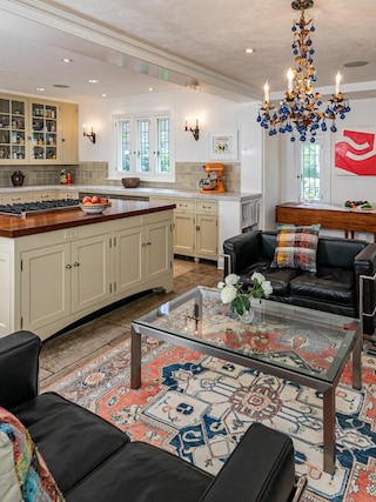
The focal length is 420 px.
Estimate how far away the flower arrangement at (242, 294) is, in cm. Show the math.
Endpoints: (219, 291), (272, 291)
Physical size ≈ 34.8 cm
Apparent size = 272 - 219 = 53 px
Distance = focal length * physical size / apparent size = 420 * 34.8 / 53 = 275.8 cm
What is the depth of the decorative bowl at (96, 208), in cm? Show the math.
Endpoints: (80, 207), (109, 206)
Physical size ≈ 27.7 cm
Apparent size = sqrt((109 - 80)^2 + (207 - 206)^2) = 29 px
Distance = focal length * physical size / apparent size = 420 * 27.7 / 29 = 401.2 cm
